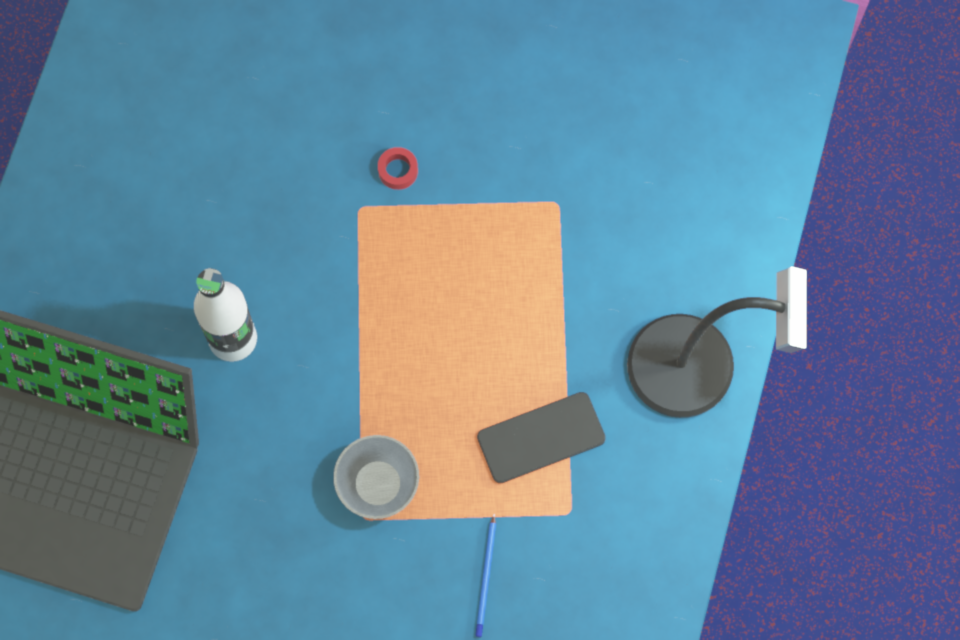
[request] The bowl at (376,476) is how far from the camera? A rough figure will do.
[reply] 2.5 m.
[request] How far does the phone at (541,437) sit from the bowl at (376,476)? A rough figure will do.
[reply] 0.2 m.
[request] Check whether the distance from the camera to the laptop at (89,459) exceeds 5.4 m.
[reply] No.
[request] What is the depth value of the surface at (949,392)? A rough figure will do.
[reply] 3.3 m.
